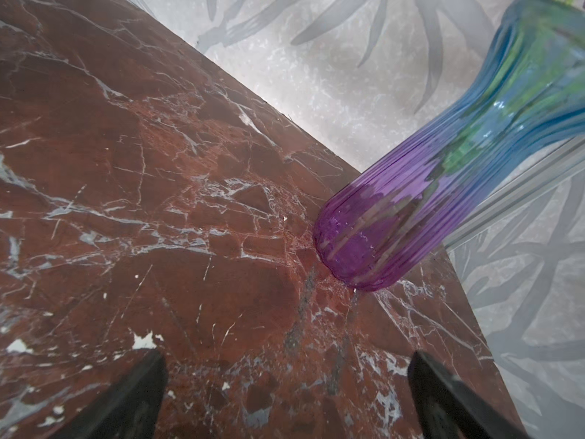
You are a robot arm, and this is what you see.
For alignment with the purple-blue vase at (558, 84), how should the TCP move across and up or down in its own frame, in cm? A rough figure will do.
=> 16 cm right, 9 cm up
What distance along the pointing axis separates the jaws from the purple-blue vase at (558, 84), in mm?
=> ~93 mm
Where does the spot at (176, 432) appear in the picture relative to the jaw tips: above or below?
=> below
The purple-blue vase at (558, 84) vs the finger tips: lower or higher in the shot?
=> higher
